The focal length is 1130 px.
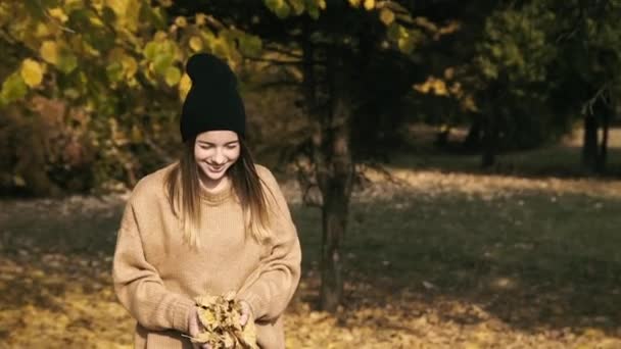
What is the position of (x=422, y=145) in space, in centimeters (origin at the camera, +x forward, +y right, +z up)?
(3331, 330, 86)

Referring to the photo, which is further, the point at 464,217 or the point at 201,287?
the point at 464,217

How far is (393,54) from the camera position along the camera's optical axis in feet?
29.0

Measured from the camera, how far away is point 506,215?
16.1 metres

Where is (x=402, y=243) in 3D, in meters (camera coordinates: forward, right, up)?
(13.41, 1.10, -0.82)

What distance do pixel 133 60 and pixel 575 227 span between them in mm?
9706

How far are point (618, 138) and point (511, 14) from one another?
68.3ft

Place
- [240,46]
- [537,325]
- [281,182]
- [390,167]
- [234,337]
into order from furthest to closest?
[390,167] > [281,182] > [537,325] > [240,46] > [234,337]

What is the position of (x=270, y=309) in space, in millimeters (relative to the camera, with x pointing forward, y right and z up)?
(3645, -130, -437)

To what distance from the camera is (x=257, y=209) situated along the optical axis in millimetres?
3639

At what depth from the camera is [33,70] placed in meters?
5.43

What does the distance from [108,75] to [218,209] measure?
2609 mm

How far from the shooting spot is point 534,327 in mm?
8719

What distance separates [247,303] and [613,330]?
557cm

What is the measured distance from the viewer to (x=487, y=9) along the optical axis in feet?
28.3

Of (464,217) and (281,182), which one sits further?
(281,182)

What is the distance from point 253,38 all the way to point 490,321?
11.7 ft

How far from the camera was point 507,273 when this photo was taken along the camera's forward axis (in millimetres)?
11164

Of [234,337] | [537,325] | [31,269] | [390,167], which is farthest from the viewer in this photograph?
[390,167]

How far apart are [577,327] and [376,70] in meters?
2.52

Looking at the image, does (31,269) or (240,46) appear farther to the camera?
(31,269)

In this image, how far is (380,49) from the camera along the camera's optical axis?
350 inches

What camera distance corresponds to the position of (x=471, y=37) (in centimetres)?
916
